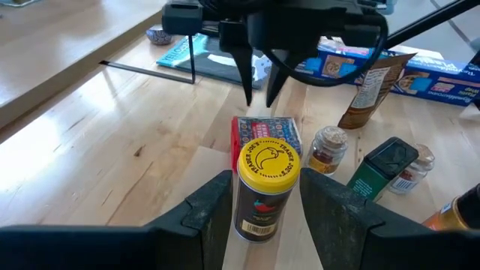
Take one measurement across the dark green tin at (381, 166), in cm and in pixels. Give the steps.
True span ≈ 3.1 cm
Opposite edges: (368, 153), (392, 178)
Span in the image = √((392 - 368)² + (178 - 153)²) = 35 px
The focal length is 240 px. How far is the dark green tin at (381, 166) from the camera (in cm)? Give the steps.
Depth = focal length × true span / span in the image = 240 × 3.1 / 35 = 21.3 cm
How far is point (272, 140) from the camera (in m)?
0.20
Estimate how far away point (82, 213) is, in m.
0.26
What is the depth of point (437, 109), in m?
0.44
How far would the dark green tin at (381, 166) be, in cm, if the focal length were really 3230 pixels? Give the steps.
Depth = focal length × true span / span in the image = 3230 × 3.1 / 35 = 286.1 cm
